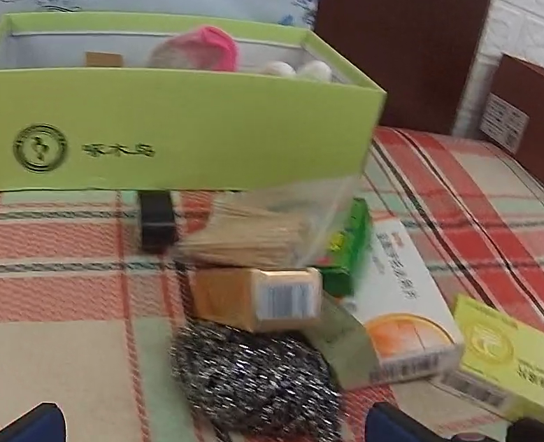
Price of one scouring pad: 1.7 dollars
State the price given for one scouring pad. 1.7 dollars
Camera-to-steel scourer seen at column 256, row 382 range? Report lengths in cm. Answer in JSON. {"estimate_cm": 19.6}
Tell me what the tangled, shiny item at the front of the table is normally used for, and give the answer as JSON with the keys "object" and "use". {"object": "steel scourer", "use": "scrubbing stuck-on food and grime off pots and pans"}
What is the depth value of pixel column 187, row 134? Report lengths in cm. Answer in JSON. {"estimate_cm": 33.4}
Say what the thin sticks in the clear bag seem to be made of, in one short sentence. They seem to be made of wood or bamboo.
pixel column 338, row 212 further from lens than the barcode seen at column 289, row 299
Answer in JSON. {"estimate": true}
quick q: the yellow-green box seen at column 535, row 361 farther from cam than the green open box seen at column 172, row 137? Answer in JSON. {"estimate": false}
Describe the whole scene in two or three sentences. A table covered with a plaid cloth in red, cream and green holds an assortment of small household items. A long open green box stands at the back with a few things inside, including something pink. In front of it are a clear bag of thin wooden sticks, several small cartons, a little black block and a metal scouring pad.
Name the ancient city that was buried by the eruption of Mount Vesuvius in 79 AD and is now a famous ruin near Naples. The city was Pompeii.
